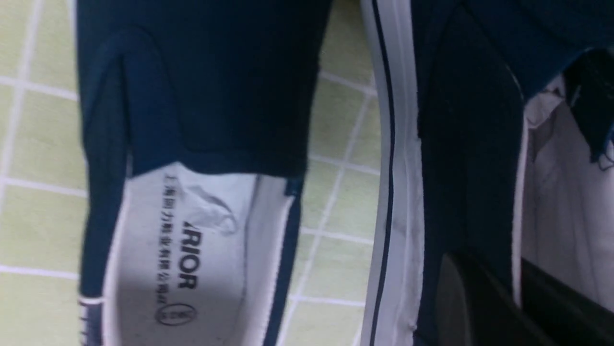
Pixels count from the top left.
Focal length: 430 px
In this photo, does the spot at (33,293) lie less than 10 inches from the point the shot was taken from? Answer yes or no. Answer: Yes.
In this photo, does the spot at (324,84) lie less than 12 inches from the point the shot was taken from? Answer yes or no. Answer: Yes.
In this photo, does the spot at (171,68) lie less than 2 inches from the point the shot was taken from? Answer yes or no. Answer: No.
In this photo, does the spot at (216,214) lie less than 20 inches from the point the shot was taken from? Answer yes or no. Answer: Yes.
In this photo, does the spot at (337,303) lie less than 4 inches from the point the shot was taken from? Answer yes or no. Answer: No.
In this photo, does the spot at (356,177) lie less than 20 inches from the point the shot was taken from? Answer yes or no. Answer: Yes.
